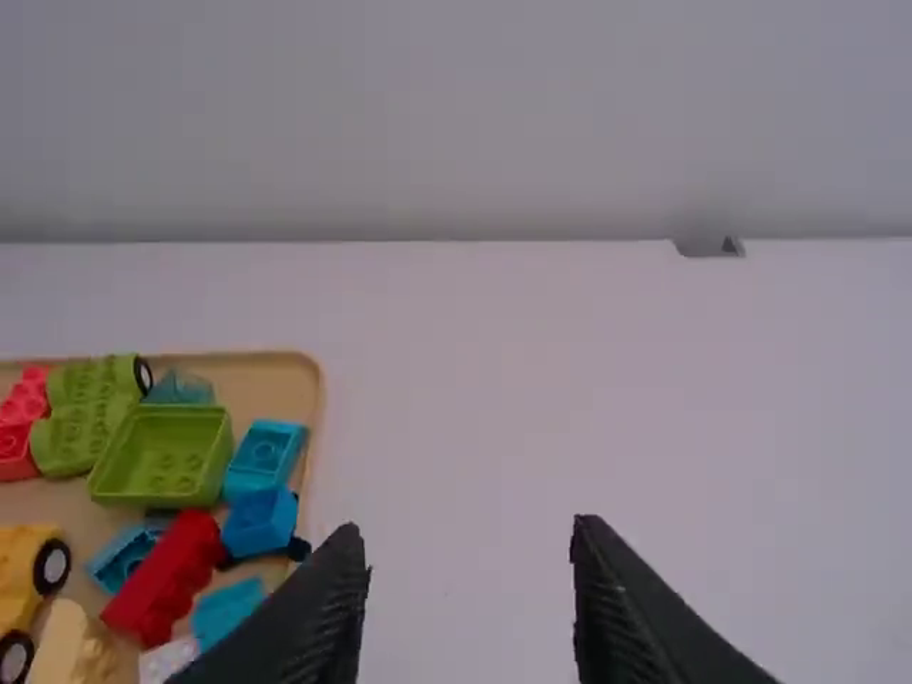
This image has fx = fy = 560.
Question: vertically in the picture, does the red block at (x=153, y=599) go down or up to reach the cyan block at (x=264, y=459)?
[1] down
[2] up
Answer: [2]

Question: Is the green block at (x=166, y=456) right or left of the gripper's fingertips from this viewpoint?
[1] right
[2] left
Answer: [2]

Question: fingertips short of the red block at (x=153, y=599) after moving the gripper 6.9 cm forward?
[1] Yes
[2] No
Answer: [1]

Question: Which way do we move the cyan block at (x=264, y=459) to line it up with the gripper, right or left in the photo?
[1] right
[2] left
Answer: [1]

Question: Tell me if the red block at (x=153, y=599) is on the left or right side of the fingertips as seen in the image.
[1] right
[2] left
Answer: [2]

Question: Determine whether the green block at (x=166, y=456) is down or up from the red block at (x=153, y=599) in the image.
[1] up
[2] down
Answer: [1]

